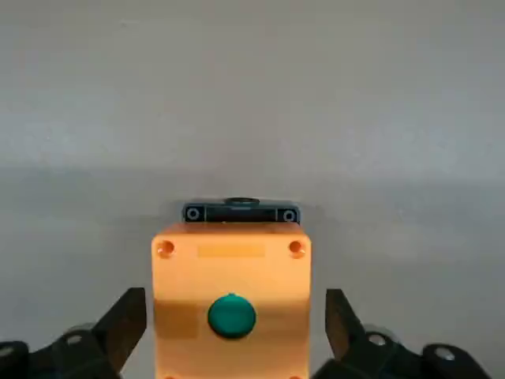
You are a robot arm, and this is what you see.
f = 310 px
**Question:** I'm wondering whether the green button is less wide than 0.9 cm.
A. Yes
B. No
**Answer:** B.

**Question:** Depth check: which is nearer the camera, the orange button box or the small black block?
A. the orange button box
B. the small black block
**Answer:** A.

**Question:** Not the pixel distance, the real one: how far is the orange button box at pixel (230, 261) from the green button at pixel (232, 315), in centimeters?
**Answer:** 2.3 cm.

